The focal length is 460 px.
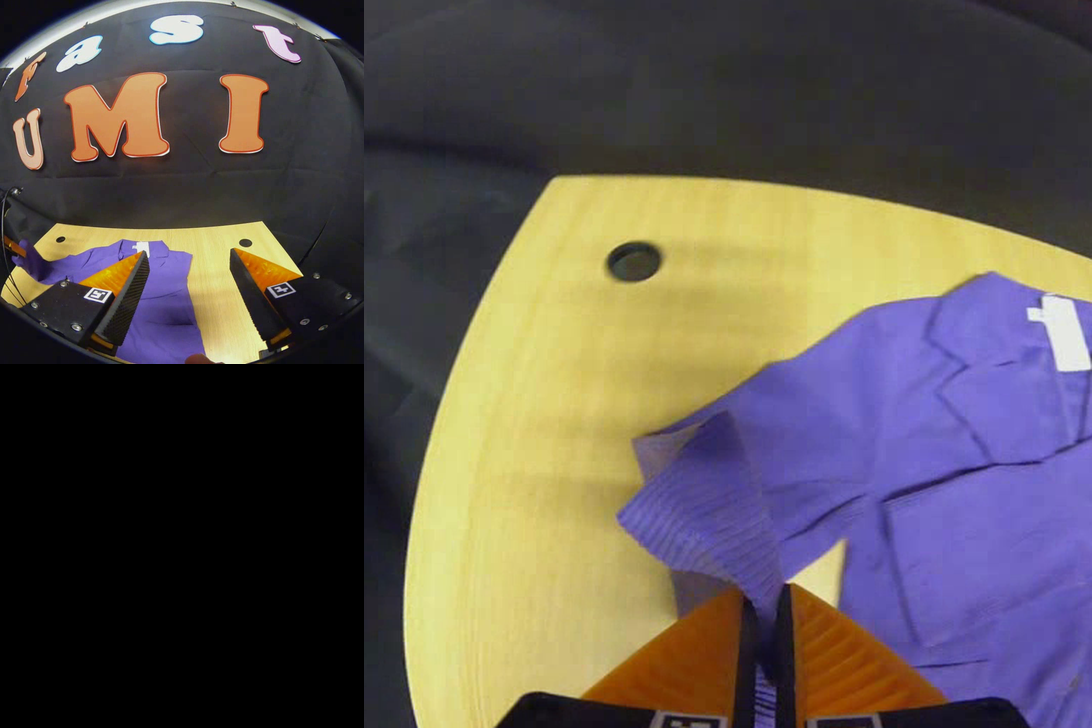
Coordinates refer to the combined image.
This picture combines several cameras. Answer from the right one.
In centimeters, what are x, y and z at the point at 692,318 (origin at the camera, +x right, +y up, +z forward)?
(-3.3, 4.8, 41.0)

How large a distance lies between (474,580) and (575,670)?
0.115 meters

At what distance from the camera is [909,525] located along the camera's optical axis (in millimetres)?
304

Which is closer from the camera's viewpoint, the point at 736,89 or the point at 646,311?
the point at 736,89

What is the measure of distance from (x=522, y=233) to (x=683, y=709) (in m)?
0.530

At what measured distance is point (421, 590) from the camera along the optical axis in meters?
0.277

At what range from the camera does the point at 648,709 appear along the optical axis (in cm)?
5.8

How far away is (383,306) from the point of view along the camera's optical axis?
0.564m

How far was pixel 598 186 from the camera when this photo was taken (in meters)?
0.489

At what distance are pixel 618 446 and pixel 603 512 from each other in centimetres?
6.1

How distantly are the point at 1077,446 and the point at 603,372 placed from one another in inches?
17.66

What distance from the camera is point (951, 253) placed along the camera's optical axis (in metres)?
0.453

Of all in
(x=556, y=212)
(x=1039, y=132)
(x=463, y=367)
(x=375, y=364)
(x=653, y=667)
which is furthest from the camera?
(x=375, y=364)

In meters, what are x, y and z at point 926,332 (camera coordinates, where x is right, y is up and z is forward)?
(0.187, 0.038, 0.400)

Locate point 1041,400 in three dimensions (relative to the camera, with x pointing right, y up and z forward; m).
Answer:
(0.304, -0.032, 0.361)

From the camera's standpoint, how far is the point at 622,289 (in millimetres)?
426

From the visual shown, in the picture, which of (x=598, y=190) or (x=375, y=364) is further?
(x=375, y=364)

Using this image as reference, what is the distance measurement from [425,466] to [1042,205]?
68.7 cm

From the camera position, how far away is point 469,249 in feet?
1.793

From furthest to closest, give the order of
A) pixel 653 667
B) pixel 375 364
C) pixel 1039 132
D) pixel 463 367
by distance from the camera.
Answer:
1. pixel 375 364
2. pixel 463 367
3. pixel 1039 132
4. pixel 653 667

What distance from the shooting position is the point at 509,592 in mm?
282

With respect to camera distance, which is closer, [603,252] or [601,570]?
[601,570]

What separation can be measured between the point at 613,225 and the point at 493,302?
0.525ft
